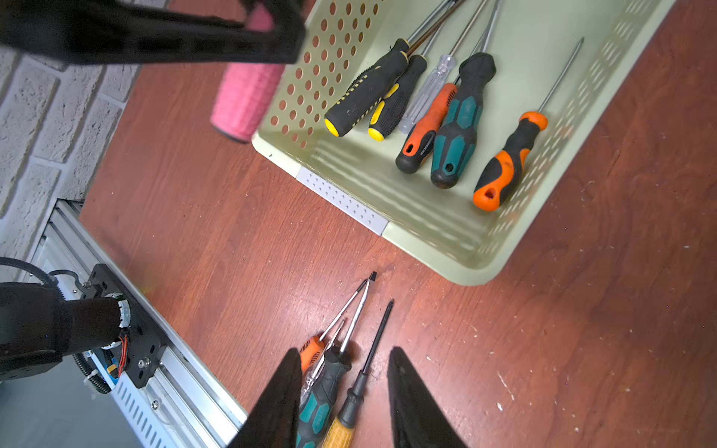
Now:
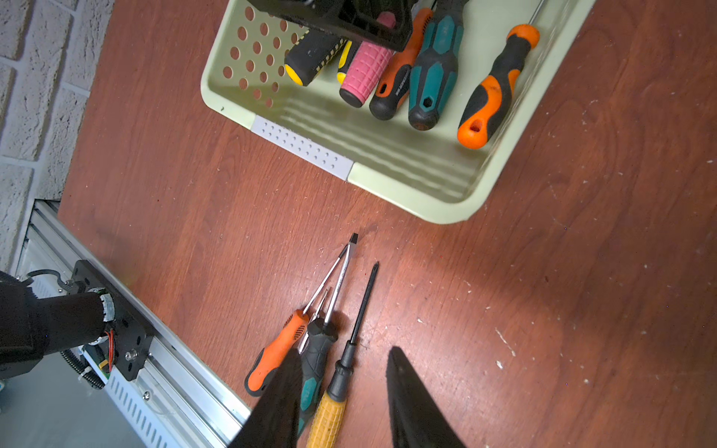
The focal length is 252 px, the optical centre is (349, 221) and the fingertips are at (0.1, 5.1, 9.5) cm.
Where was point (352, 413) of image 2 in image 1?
[360, 440]
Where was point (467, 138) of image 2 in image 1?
[482, 202]
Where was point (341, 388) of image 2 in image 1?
[351, 415]
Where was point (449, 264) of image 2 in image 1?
[458, 309]
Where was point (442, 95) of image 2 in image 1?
[462, 162]
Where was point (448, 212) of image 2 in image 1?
[469, 274]
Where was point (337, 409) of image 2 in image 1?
[347, 435]
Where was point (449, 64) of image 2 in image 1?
[469, 137]
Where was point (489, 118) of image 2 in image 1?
[502, 188]
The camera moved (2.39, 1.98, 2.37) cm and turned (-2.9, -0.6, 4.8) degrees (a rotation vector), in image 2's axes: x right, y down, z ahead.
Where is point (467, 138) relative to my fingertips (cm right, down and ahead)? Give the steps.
Same point in image 1: (482, 202)
Lens distortion: small, but non-square pixels can throw off triangulation
Depth ≈ 16.9 cm
Right of the camera ≈ 8.0 cm
Down from the camera ≈ -5.2 cm
From the fingertips = (right, down, depth) − fingertips = (8.0, -5.2, 16.9) − (0.1, 5.1, 9.5) = (7.9, -10.3, 7.4) cm
Would the fingertips close on that exact spot? no
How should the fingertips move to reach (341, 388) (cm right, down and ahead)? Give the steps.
Same point in image 1: (351, 415)
Lens distortion: small
Without the rotation = (351, 415) rotated by (2.9, 0.6, -4.8) degrees = (369, 395)
Disparity in x = 369 − 341 = 28 px
Pixels from centre = 369 − 349 = 20 px
Depth = (focal length × move right − pixels from centre × move ahead) ÷ disparity = (252 × 2.39 − 20 × 2.37) ÷ 28 = (602.28 − 47.4) ÷ 28 = 554.88 ÷ 28 = 19.8 cm
Right of the camera ≈ -0.6 cm
Down from the camera ≈ 12.3 cm
From the fingertips = (right, down, depth) − fingertips = (-0.6, 12.3, 19.8) − (0.1, 5.1, 9.5) = (-0.7, 7.2, 10.3) cm
Would the fingertips close on that exact spot? no
